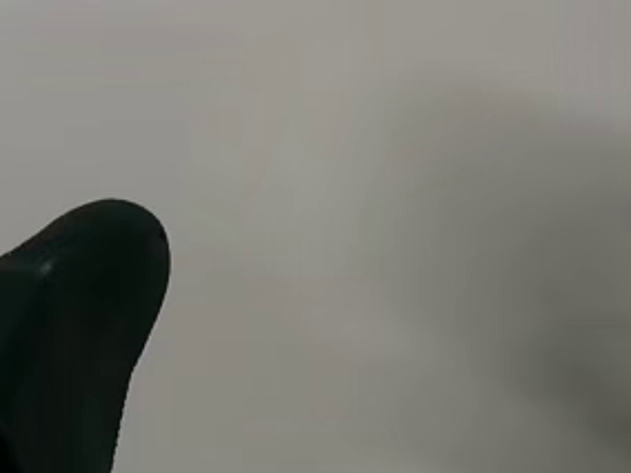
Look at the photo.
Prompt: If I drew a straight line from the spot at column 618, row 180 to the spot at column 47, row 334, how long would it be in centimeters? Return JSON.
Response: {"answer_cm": 9.1}

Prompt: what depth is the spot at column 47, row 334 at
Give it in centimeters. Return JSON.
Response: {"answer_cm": 7.3}

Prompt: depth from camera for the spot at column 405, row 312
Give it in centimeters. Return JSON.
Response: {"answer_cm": 13.3}

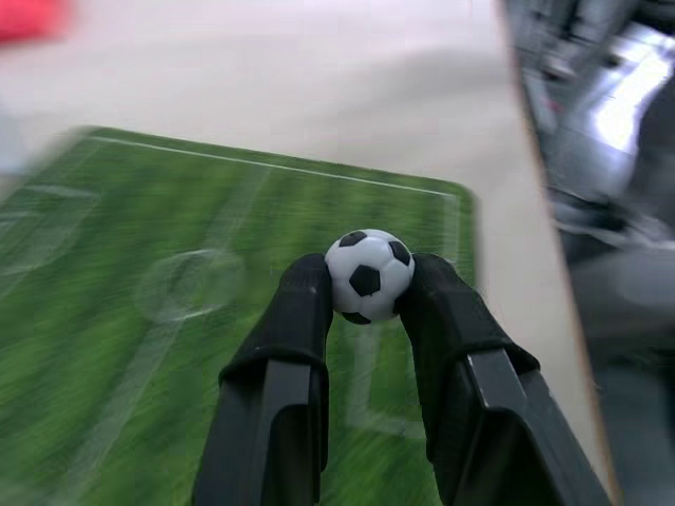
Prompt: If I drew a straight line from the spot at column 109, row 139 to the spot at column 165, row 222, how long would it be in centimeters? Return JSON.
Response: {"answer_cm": 9.4}

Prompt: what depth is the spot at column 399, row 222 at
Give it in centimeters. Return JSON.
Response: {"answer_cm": 19.8}

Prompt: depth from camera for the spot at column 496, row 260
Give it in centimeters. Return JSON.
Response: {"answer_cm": 18.2}

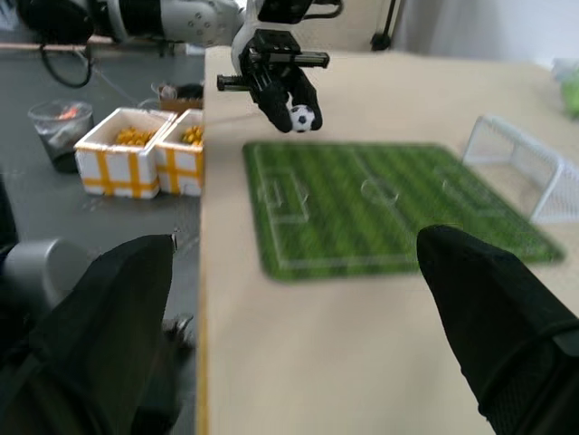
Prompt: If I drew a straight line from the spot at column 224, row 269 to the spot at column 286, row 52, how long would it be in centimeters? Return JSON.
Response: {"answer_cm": 21.9}

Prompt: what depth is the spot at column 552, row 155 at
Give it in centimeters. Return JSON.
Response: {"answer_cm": 27.9}

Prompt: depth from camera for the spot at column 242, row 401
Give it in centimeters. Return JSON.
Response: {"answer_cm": 16.1}

